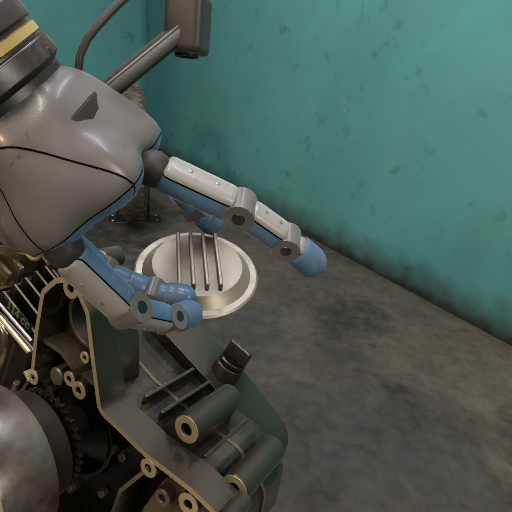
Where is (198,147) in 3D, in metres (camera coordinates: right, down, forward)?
(-0.365, -0.689, 2.881)

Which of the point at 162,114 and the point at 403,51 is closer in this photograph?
the point at 403,51

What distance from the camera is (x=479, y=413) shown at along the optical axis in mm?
1190

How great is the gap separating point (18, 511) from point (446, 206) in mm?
1592

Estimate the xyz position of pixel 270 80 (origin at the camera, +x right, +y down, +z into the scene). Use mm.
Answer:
(71, -861, 2225)

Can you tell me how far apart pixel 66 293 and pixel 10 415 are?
87mm

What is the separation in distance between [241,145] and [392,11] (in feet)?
3.541

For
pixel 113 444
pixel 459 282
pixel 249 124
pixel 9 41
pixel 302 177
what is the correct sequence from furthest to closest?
pixel 249 124
pixel 302 177
pixel 459 282
pixel 113 444
pixel 9 41

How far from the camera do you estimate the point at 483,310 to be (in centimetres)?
155.9

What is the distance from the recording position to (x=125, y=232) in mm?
2020

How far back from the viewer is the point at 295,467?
0.975 m

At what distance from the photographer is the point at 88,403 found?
37.4cm

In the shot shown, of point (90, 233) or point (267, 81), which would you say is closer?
point (90, 233)

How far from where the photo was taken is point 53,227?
0.169m

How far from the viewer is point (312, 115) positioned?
2.041 metres

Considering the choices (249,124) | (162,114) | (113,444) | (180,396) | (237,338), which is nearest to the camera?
(113,444)

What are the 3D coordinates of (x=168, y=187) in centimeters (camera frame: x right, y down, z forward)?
(-3.7, -2.9, 19.3)

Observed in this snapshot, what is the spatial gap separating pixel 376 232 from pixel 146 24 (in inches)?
92.34

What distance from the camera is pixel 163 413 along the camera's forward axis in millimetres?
342

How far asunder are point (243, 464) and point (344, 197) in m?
1.746

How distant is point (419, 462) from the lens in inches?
40.27

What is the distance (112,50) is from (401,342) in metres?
2.759

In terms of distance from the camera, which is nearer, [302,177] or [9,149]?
[9,149]
